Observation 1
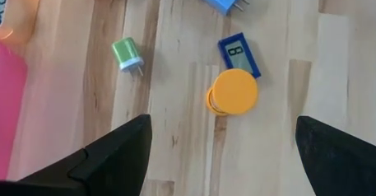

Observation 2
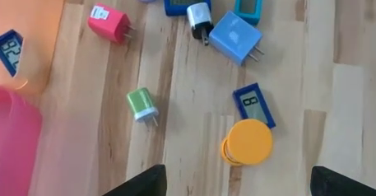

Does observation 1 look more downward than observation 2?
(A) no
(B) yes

B

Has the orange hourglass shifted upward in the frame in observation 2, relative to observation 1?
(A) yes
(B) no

B

